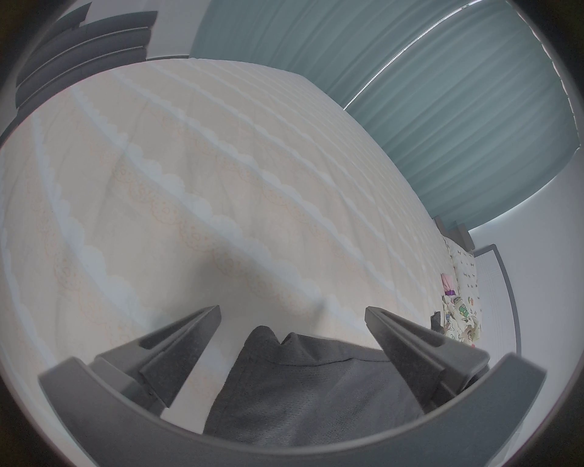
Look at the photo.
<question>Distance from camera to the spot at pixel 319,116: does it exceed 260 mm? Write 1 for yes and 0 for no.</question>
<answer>1</answer>
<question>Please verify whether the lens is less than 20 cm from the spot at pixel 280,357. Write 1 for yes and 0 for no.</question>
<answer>1</answer>
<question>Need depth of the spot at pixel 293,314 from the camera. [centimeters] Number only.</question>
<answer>11.6</answer>
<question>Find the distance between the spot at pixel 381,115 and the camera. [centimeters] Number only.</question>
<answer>91.6</answer>
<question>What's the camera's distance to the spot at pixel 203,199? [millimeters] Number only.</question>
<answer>115</answer>
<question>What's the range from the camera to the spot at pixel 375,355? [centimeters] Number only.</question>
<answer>13.7</answer>
